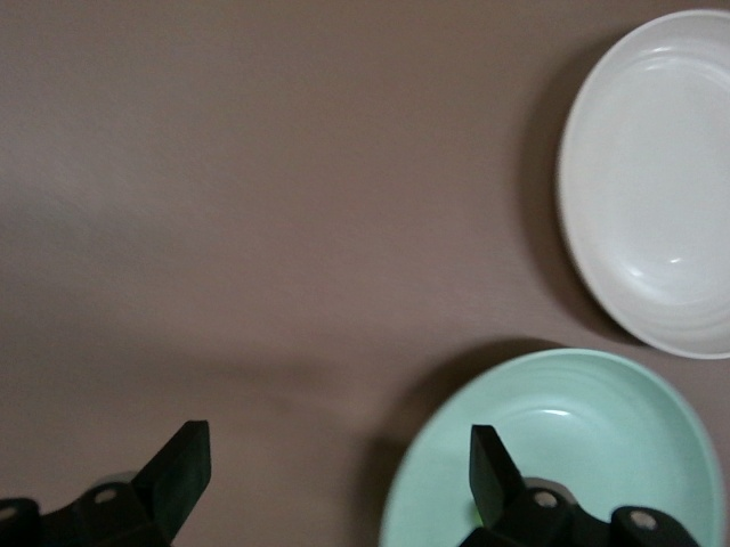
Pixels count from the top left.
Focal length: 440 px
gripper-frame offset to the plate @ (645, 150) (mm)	right: 183, up: 132, forward: 123
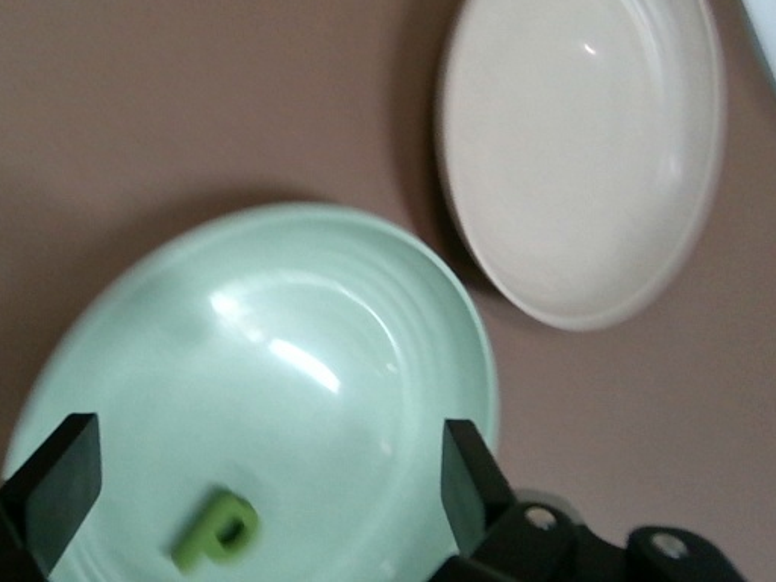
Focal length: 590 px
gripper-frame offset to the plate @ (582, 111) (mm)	right: 154, up: 109, forward: 153
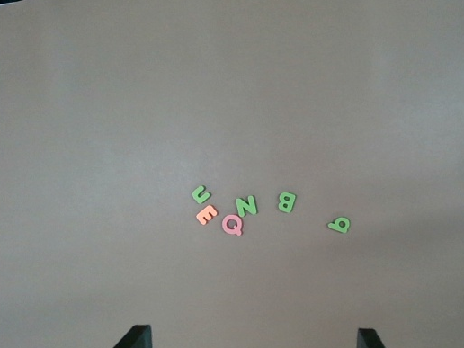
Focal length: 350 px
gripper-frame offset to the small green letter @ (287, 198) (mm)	right: 26, up: 51, forward: 421
